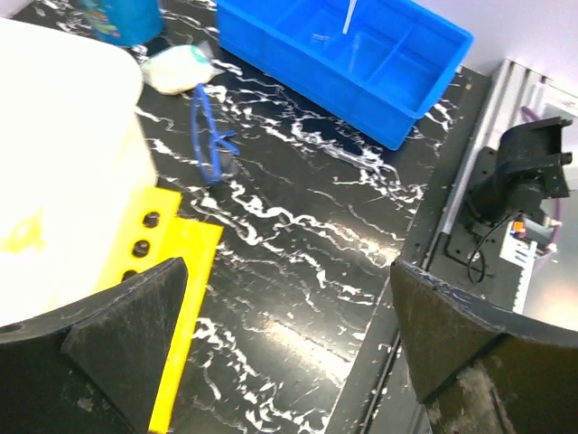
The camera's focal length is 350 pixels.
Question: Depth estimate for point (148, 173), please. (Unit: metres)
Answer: Around 0.429 m

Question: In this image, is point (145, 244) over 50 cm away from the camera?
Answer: No

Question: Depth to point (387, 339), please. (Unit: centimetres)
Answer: Around 42.7 cm

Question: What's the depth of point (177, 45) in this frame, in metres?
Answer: Around 0.567 m

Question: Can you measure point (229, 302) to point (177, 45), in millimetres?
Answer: Around 423 mm

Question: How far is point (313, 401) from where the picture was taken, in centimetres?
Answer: Around 39.1 cm

